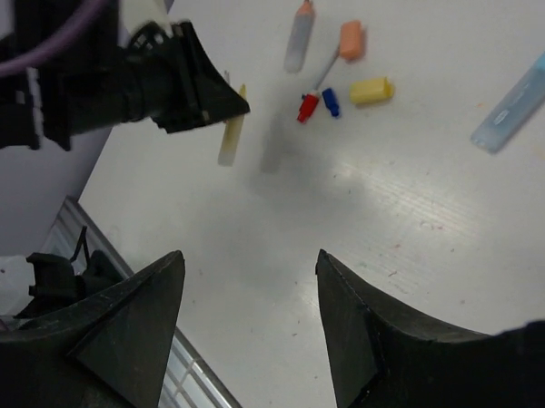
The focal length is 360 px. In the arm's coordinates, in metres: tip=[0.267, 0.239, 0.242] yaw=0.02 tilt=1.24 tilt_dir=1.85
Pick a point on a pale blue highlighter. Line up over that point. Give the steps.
Pale blue highlighter: pixel (525, 97)
Spot straight below the gripper: (409, 291)
Offset right in the image ≈ 0.115 m
Offset up in the image ≈ 0.155 m
Image right, in the arm's axes = (cos(yaw), sin(yaw)) = (cos(0.02), sin(0.02)) = (1.000, 0.020)
Image up, in the arm's axes = (-sin(yaw), cos(yaw)) = (-0.020, 1.000)
Move = offset right × image right + offset up × image up = 0.115 × (1.000, 0.020) + 0.155 × (-0.020, 1.000) = (0.112, 0.157) m
New position = tip + move = (0.267, 0.239) + (0.112, 0.157) = (0.379, 0.396) m
Distance to move = √(0.112² + 0.157²) = 0.193 m
Lined up before the move (within 0.02 m)? 0.193 ≥ 0.02, so no
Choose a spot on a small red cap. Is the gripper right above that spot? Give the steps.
Small red cap: pixel (312, 100)
Spot straight below the gripper: (409, 291)
Offset right in the image ≈ -0.083 m
Offset up in the image ≈ 0.229 m
Image right, in the arm's axes = (cos(yaw), sin(yaw)) = (cos(0.02), sin(0.02)) = (1.000, 0.020)
Image up, in the arm's axes = (-sin(yaw), cos(yaw)) = (-0.020, 1.000)
Move = offset right × image right + offset up × image up = -0.083 × (1.000, 0.020) + 0.229 × (-0.020, 1.000) = (-0.088, 0.227) m
New position = tip + move = (0.267, 0.239) + (-0.088, 0.227) = (0.179, 0.466) m
Distance to move = √((-0.088)² + 0.227²) = 0.243 m
Lined up (within 0.02 m)? 0.243 ≥ 0.02, so no
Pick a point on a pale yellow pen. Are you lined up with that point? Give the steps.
Pale yellow pen: pixel (231, 140)
Spot straight below the gripper: (409, 291)
Offset right in the image ≈ -0.175 m
Offset up in the image ≈ 0.187 m
Image right, in the arm's axes = (cos(yaw), sin(yaw)) = (cos(0.02), sin(0.02)) = (1.000, 0.020)
Image up, in the arm's axes = (-sin(yaw), cos(yaw)) = (-0.020, 1.000)
Move = offset right × image right + offset up × image up = -0.175 × (1.000, 0.020) + 0.187 × (-0.020, 1.000) = (-0.179, 0.183) m
New position = tip + move = (0.267, 0.239) + (-0.179, 0.183) = (0.088, 0.422) m
Distance to move = √((-0.179)² + 0.183²) = 0.256 m
Lined up (within 0.02 m)? 0.256 ≥ 0.02, so no
